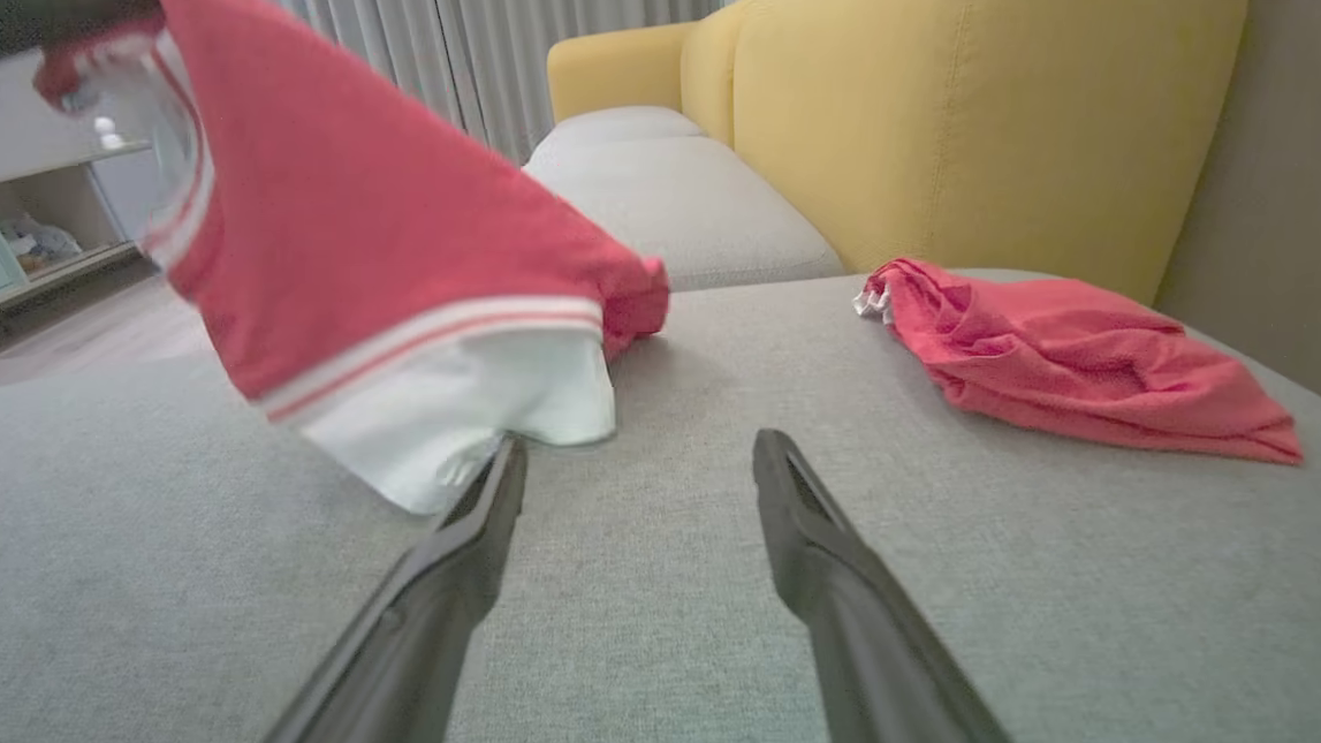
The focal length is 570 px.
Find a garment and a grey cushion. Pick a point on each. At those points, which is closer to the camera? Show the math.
Garment: at (424, 303), depth ≈ 25.2 cm
Grey cushion: at (1135, 580), depth ≈ 19.3 cm
Depths: 19.3 < 25.2
Answer: grey cushion
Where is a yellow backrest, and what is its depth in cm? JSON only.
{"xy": [981, 84], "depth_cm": 51.4}
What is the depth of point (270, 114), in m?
0.214
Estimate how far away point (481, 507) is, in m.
0.089
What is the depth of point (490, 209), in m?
0.262
